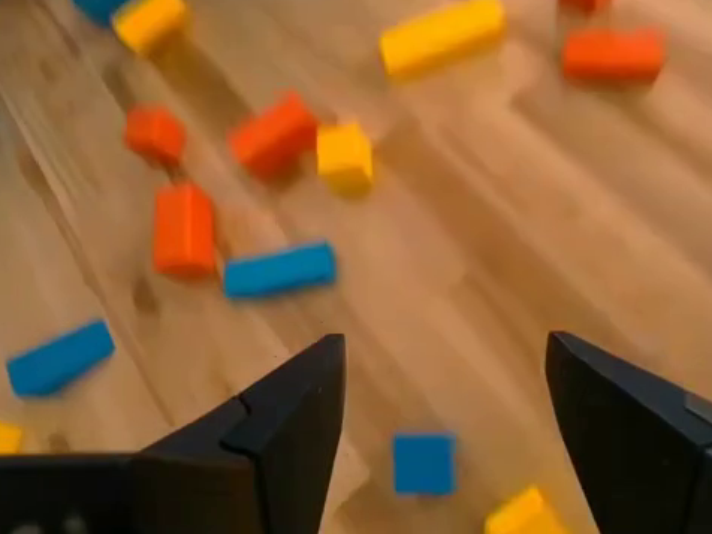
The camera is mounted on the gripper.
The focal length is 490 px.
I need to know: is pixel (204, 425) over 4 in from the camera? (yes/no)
no
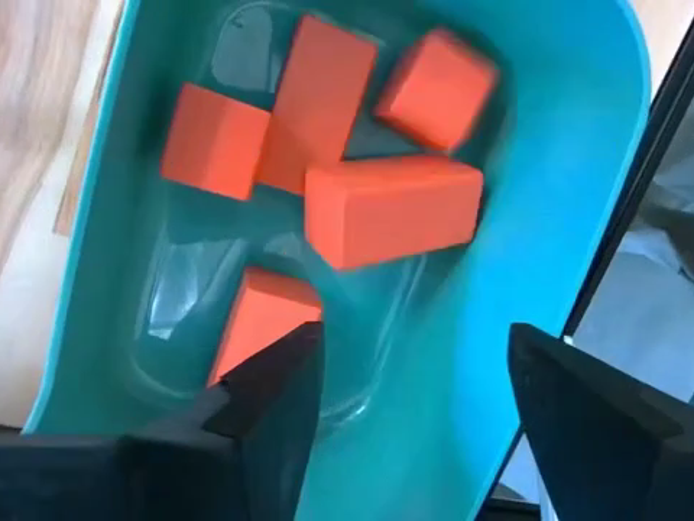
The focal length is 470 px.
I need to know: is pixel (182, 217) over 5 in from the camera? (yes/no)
yes
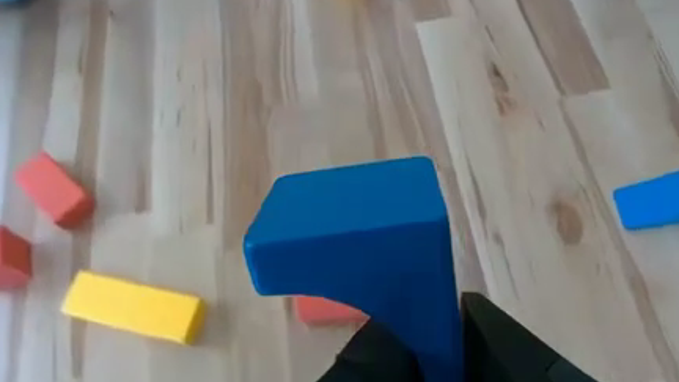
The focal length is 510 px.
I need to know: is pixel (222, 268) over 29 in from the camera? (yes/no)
no
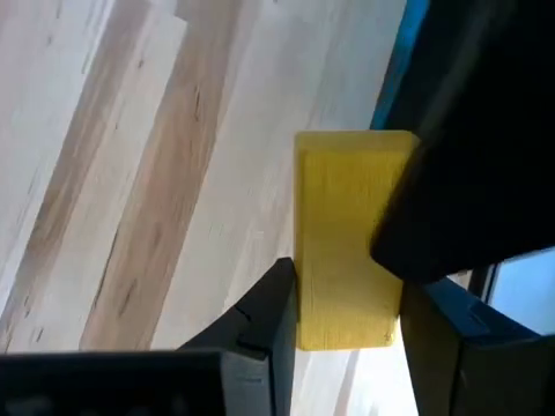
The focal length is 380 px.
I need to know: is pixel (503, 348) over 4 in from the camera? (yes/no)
no
